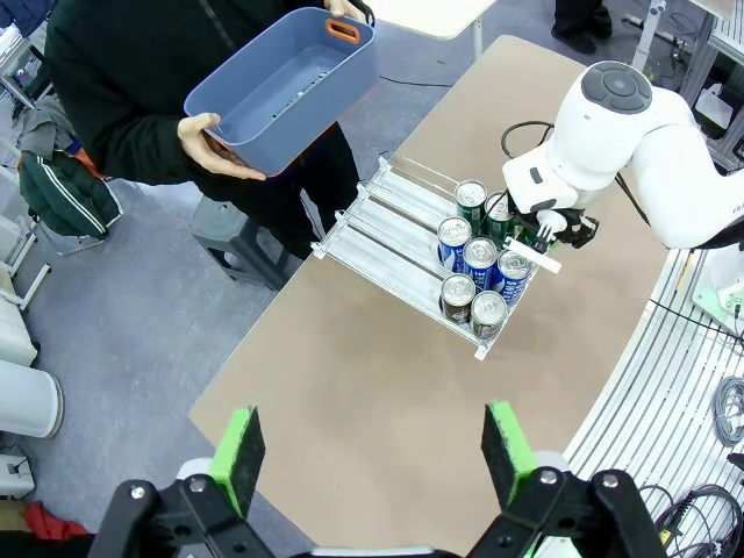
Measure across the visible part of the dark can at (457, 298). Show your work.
Physical size: about 4.8 cm
Opposite edges: (440, 296), (473, 300)
Size in the image = sqrt((473 - 440)^2 + (300 - 296)^2) = 33 px
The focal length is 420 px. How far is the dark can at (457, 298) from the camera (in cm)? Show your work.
Distance = focal length * physical size / size in the image = 420 * 4.8 / 33 = 61.1 cm
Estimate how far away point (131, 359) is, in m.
1.839
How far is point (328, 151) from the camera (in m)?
1.021
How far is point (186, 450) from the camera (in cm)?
163.5
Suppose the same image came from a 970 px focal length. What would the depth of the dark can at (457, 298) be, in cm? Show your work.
Distance = focal length * physical size / size in the image = 970 * 4.8 / 33 = 141.1 cm
